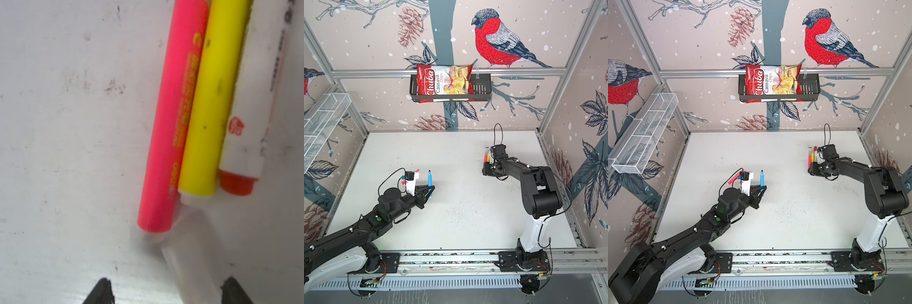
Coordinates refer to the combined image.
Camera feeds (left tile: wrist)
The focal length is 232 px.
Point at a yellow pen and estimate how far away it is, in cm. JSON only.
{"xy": [217, 79], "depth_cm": 9.0}
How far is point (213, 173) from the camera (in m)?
0.094
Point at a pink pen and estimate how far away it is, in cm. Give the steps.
Pixel: (170, 115)
Endpoints: (159, 89), (193, 95)
Span in pixels = √((193 − 159)² + (95 − 89)²) = 35 px
Physical span ≈ 1.4 cm
Distance from the camera = focal length × physical span / span in pixels = 232 × 1.4 / 35 = 9.3 cm
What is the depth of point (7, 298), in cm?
13.5
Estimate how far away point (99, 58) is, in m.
0.118
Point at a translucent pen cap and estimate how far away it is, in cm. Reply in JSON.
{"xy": [192, 276], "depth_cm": 10.8}
